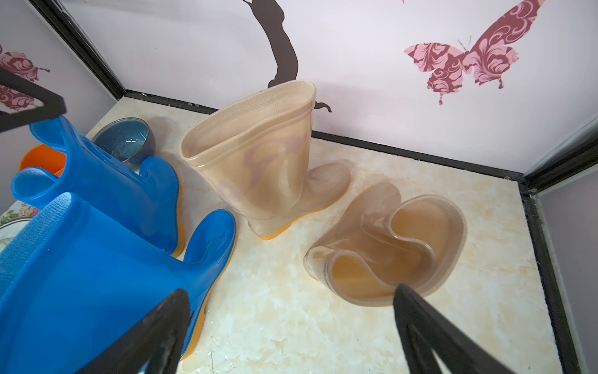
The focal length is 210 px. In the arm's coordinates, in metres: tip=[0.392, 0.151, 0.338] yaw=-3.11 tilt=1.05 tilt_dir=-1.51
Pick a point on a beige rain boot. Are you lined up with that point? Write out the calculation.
Beige rain boot: pixel (246, 148)
Spot straight below the gripper: (301, 322)
Offset right in the image ≈ -0.057 m
Offset up in the image ≈ 0.146 m
Image right, in the arm's axes = (cos(yaw), sin(yaw)) = (cos(-3.11), sin(-3.11)) = (-1.000, -0.032)
Image up, in the arm's axes = (-sin(yaw), cos(yaw)) = (0.032, -1.000)
Move = offset right × image right + offset up × image up = -0.057 × (-1.000, -0.032) + 0.146 × (0.032, -1.000) = (0.062, -0.144) m
Target = tip + move = (0.392, 0.151) + (0.062, -0.144) = (0.454, 0.007) m
Length of the move = √(0.062² + (-0.144)²) = 0.157 m
Lined up (within 0.02 m)? 0.157 ≥ 0.02, so no
